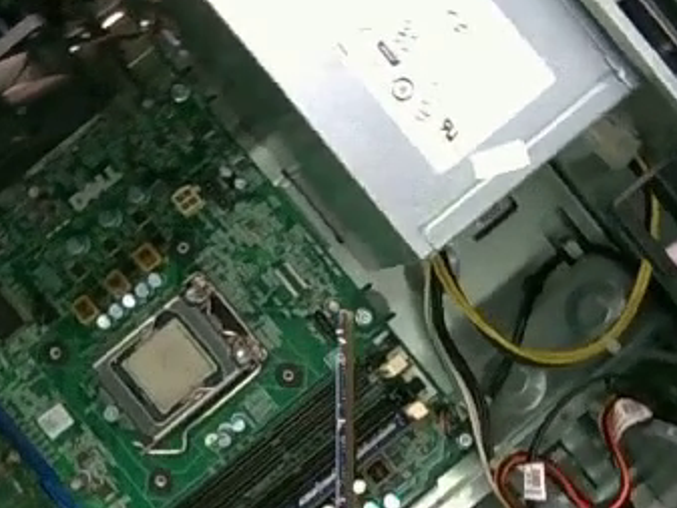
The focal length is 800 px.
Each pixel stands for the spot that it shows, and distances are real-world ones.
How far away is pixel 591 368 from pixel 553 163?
9.8cm

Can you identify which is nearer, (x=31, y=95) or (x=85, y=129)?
(x=31, y=95)

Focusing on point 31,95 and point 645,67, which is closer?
point 645,67

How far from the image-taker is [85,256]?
0.36m

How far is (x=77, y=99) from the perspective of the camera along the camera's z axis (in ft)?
0.94

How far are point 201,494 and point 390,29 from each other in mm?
223

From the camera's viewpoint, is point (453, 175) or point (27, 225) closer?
point (453, 175)

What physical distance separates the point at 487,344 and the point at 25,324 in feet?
0.69

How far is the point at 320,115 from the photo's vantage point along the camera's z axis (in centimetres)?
22.3

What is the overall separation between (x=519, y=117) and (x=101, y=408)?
0.23 m

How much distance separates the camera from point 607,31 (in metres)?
0.23

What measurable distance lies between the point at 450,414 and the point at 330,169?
15.5cm

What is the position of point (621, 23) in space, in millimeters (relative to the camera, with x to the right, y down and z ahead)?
(76, -62, 220)

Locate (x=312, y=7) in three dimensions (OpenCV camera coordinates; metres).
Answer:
(-0.007, -0.069, 0.224)

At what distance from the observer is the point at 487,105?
0.742 ft

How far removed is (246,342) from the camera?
0.36 m

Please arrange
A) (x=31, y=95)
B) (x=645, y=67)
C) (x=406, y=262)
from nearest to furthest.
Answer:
(x=645, y=67) → (x=406, y=262) → (x=31, y=95)

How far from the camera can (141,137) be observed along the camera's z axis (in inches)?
14.19

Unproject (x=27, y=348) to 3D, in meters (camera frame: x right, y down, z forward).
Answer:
(-0.141, 0.043, 0.352)

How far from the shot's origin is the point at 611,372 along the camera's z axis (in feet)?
1.23

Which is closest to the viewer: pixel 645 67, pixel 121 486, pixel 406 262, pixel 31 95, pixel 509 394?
pixel 645 67

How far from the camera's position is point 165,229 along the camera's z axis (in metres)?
0.36

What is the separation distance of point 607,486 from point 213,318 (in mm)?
198
